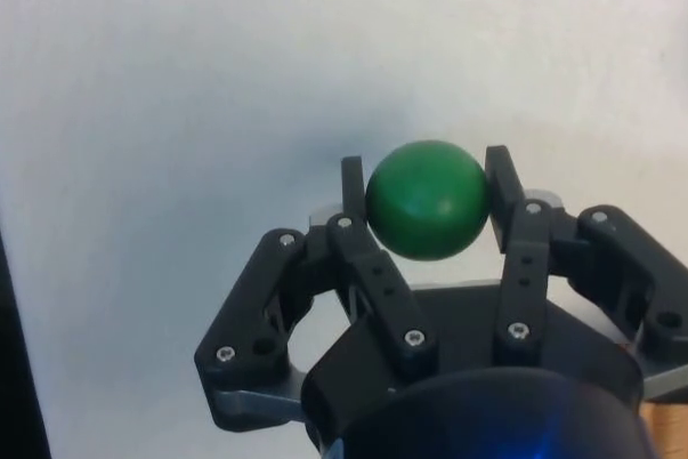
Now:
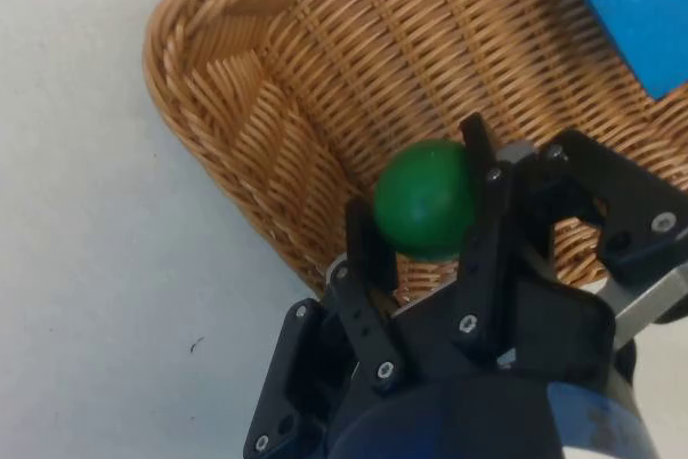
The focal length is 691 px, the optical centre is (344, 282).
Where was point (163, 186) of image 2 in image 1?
hidden
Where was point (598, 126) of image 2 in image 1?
out of view
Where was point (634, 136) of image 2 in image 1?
out of view
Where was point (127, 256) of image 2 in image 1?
hidden
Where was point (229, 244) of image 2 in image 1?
out of view
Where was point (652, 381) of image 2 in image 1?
out of view
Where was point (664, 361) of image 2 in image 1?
out of view
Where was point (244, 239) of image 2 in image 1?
out of view
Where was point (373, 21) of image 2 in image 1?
out of view
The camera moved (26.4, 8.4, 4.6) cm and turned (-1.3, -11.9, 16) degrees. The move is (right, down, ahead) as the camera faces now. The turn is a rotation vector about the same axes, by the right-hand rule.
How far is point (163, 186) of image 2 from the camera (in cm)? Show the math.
In image 1: hidden, so can't triangulate
Depth ≈ 35.1 cm
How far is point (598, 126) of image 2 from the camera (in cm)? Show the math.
In image 1: out of view, so can't triangulate
Depth ≈ 31.7 cm
